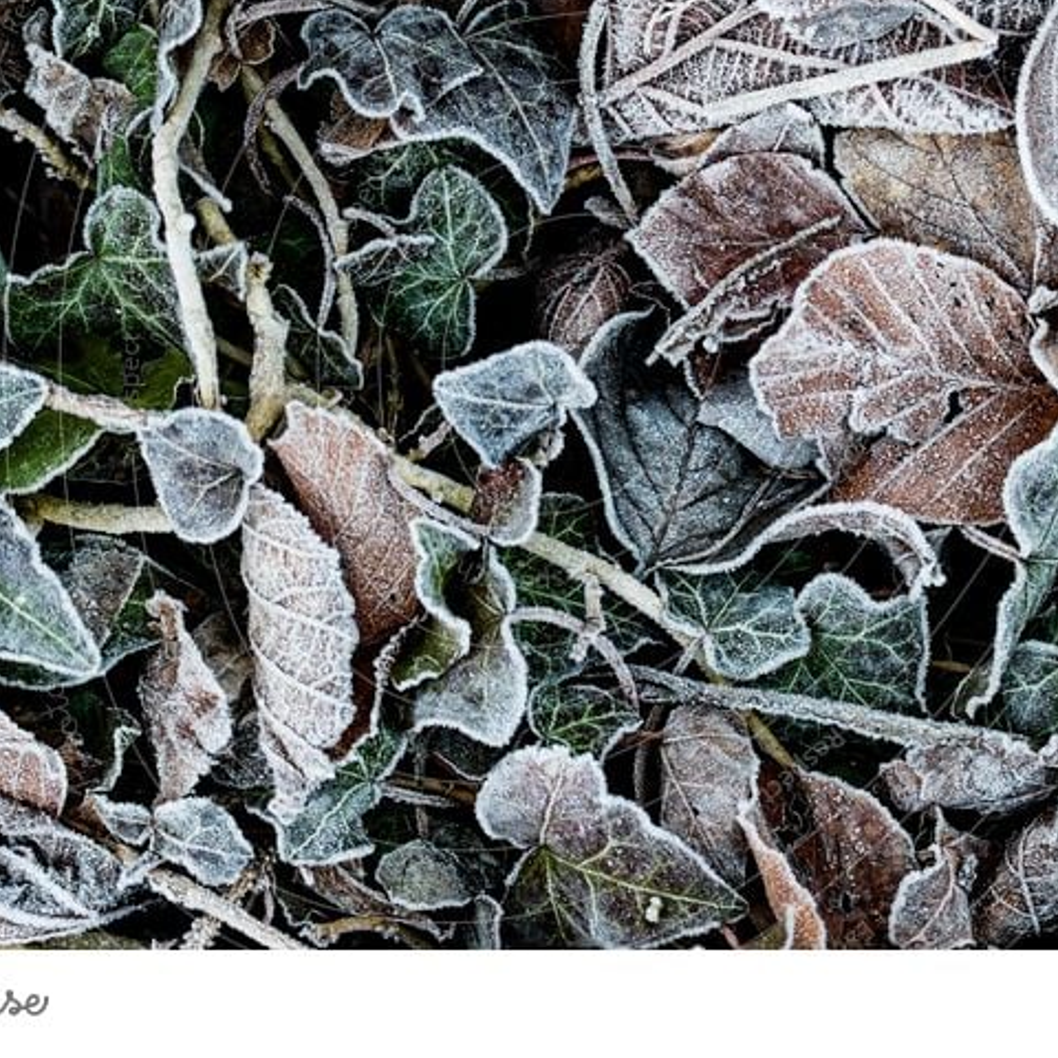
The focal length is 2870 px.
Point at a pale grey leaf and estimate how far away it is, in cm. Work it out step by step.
Pixel: (298, 646)
Endpoints: (285, 501), (303, 805)
Span in the image = sqrt((303 - 285)^2 + (805 - 501)^2) = 305 px
Real span: about 5.6 cm
Depth = focal length * real span / span in the image = 2870 * 5.6 / 305 = 52.7 cm
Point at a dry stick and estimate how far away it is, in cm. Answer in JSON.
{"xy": [179, 217], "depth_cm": 51.9}
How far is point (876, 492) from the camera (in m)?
0.537
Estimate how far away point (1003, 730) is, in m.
0.550
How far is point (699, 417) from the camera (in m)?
0.550
